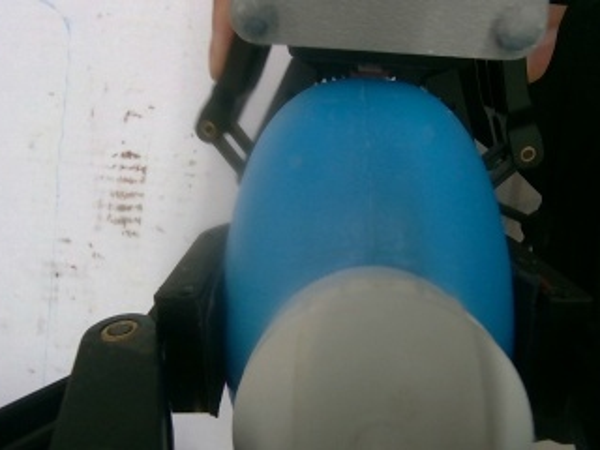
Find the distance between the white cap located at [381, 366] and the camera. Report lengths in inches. ~1.9 inches.
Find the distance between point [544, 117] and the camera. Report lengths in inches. ~16.0 inches.
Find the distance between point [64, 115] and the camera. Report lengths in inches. ~13.7 inches.
